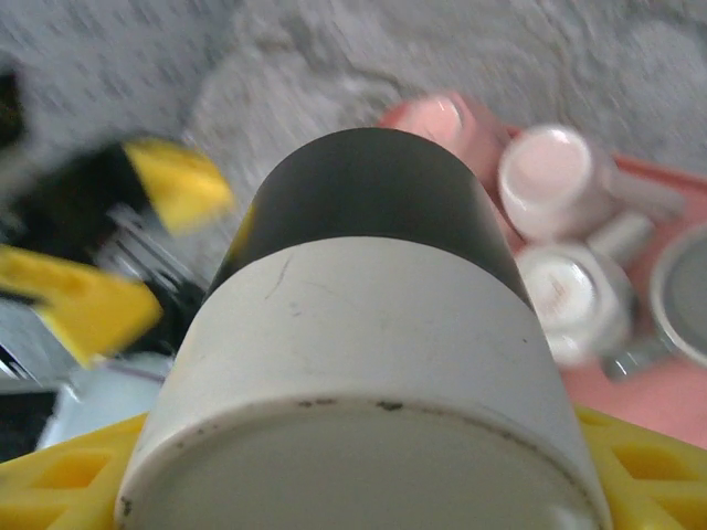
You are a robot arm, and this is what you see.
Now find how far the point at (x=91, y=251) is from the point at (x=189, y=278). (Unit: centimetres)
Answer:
about 37.4 cm
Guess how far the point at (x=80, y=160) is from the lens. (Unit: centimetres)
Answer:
about 23.6 cm
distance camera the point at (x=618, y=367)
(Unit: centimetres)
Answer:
about 24.2 cm
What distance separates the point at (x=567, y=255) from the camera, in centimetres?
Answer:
about 24.2 cm
